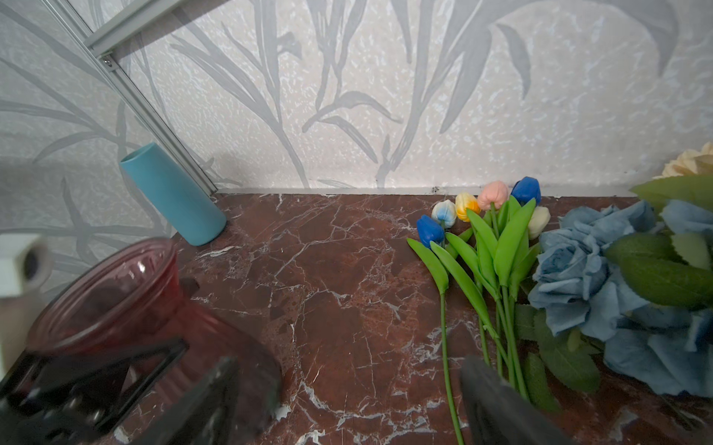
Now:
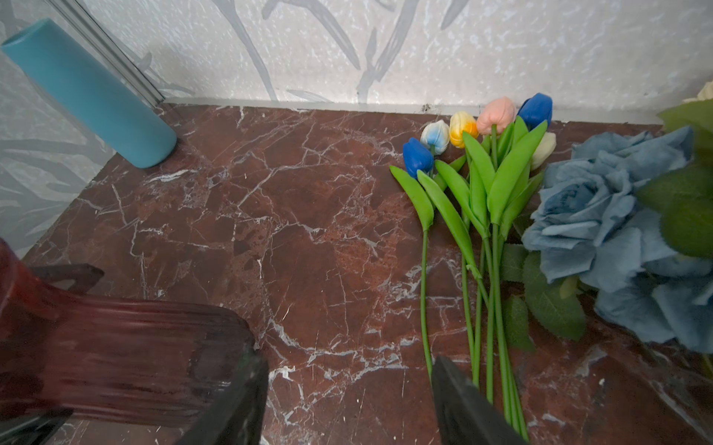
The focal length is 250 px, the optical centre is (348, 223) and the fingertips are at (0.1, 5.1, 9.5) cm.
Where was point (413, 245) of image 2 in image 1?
[433, 308]
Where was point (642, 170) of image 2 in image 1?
[607, 235]
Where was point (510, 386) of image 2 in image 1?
out of view
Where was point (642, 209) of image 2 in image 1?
[616, 267]
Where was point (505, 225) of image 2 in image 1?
[514, 287]
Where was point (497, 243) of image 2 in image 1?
[508, 304]
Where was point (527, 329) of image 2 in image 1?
[548, 387]
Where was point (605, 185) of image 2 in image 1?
[580, 248]
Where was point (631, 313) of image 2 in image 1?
[638, 364]
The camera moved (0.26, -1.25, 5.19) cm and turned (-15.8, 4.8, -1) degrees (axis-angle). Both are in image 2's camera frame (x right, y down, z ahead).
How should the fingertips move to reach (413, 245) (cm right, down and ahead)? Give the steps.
Match in image 1: (433, 308)
Lens distortion: small
Without the rotation = (433, 308) rotated by (15.8, -4.8, 1) degrees = (406, 236)
Parallax in y = 236 - 245 = -9 px, too small to triangulate
Depth by eye ~ 29.4 cm
Right of the camera ~ 7.7 cm
Down from the camera ~ 2.4 cm
Offset = (right, down, depth) - fingertips = (7.7, 2.4, 29.4) - (0.1, 5.1, 9.5) = (7.6, -2.7, 19.9) cm
Would closing now pinch that exact spot? no
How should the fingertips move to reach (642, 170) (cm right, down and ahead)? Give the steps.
Match in image 1: (607, 235)
Lens distortion: small
Without the rotation = (607, 235) rotated by (15.8, -4.8, 1) degrees = (572, 171)
Parallax in x = 572 - 642 = -70 px
Pixels from centre = 572 - 348 = 224 px
Depth = (focal length * move right - pixels from centre * move ahead) / parallax = (250 * 0.26 - 224 * 5.19) / (-70) = (65 - 1162.56) / (-70) = -1097.56 / (-70) = 15.7 cm
Right of the camera ~ 18.5 cm
Down from the camera ~ -3.1 cm
Offset = (right, down, depth) - fingertips = (18.5, -3.1, 15.7) - (0.1, 5.1, 9.5) = (18.4, -8.2, 6.2) cm
Would closing now pinch that exact spot? no
